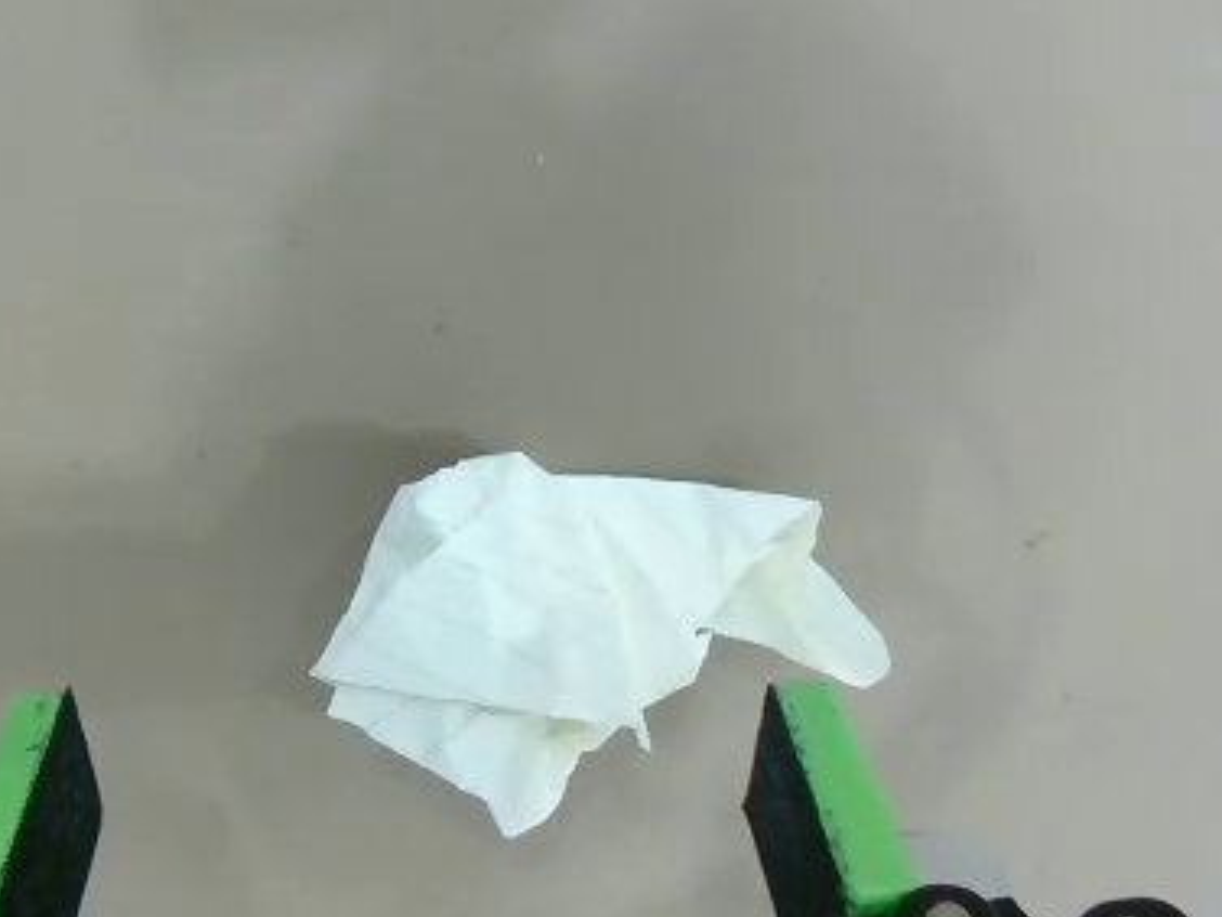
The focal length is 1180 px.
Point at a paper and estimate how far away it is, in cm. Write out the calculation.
Pixel: (531, 606)
Endpoints: (512, 455), (628, 727)
Apparent size = √((628 - 512)² + (727 - 455)²) = 296 px
Physical size ≈ 4.1 cm
Distance from the camera = focal length · physical size / apparent size = 1180 · 4.1 / 296 = 16.3 cm
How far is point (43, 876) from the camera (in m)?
0.11
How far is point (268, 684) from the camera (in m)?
0.19
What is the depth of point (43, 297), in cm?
16.9
